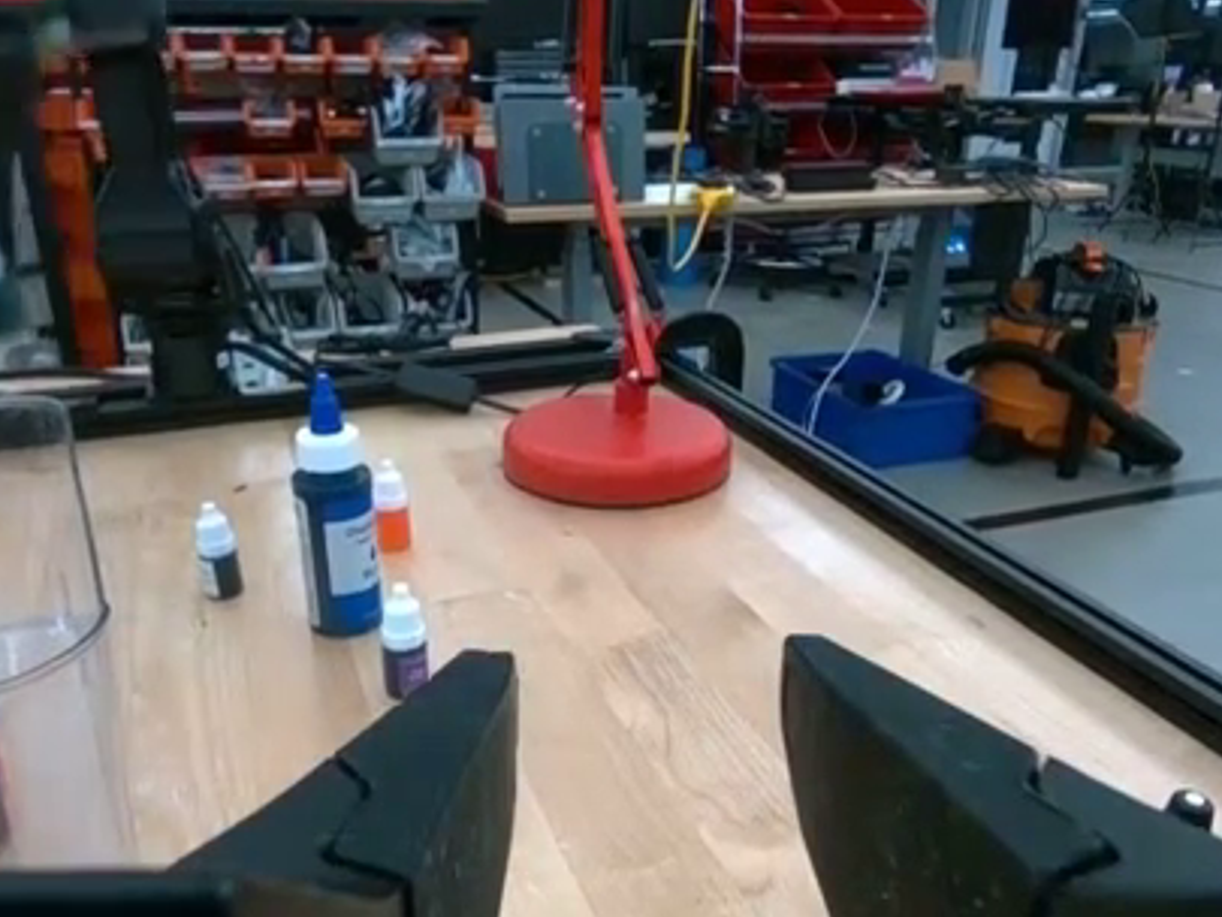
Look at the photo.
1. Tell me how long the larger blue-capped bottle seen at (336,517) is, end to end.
around 12.3 cm
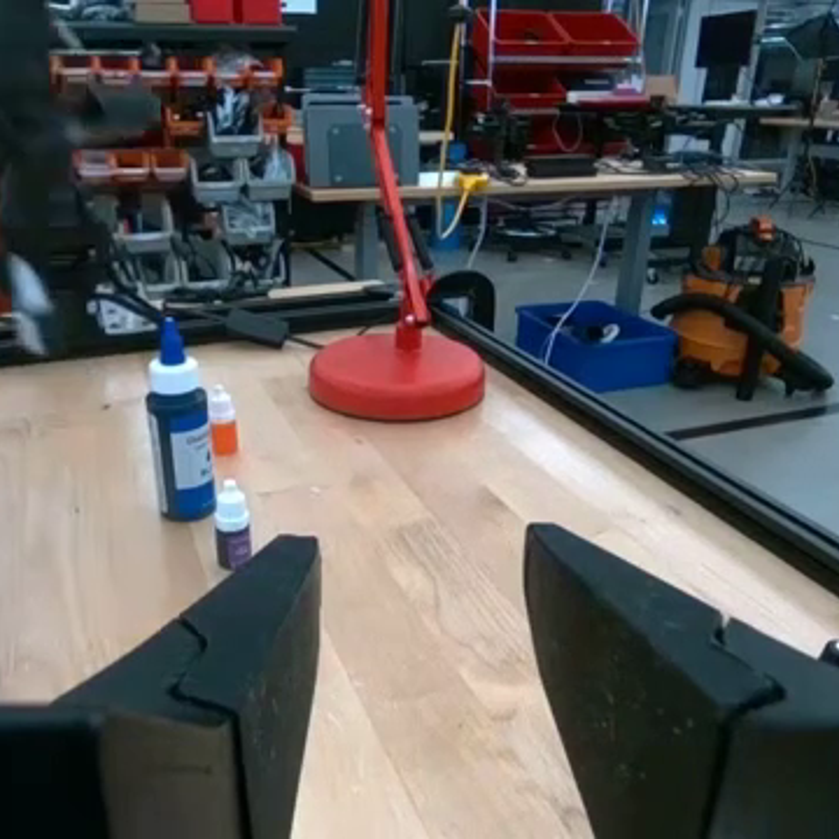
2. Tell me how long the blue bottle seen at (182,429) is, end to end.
around 12.3 cm
